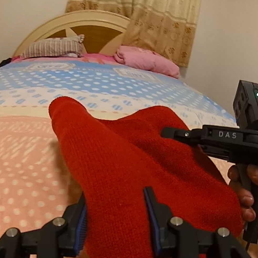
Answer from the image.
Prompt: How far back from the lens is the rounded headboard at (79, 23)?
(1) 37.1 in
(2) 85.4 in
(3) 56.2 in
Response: 3

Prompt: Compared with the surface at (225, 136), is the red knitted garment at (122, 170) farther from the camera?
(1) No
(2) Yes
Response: 1

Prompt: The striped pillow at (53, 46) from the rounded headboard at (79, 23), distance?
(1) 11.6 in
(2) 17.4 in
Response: 2

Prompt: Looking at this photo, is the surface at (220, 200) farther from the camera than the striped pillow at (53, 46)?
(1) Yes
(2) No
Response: 2

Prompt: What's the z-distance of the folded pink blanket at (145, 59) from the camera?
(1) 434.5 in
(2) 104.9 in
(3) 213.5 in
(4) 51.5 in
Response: 4

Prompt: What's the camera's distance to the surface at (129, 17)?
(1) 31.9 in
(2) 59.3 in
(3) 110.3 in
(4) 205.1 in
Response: 2

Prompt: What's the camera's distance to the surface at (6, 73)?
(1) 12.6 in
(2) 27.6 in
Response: 2

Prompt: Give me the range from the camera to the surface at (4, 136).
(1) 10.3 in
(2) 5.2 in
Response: 1

